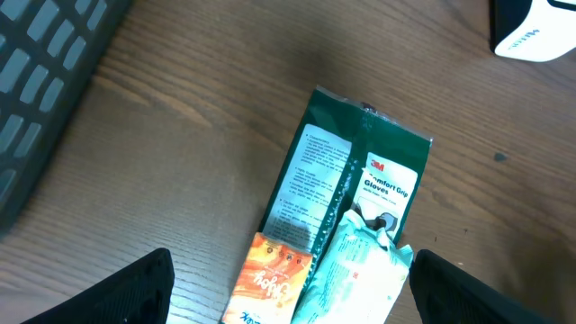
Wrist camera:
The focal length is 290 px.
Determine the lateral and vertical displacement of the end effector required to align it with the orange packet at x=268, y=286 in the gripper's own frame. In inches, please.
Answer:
0.6 left, 4.6 down
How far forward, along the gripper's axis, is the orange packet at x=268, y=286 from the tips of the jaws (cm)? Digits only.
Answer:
9.4
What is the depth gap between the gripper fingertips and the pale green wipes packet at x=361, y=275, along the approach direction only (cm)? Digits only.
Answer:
11.0
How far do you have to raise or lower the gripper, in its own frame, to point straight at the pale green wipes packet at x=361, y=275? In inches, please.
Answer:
4.9 down
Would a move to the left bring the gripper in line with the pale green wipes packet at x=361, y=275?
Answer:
no
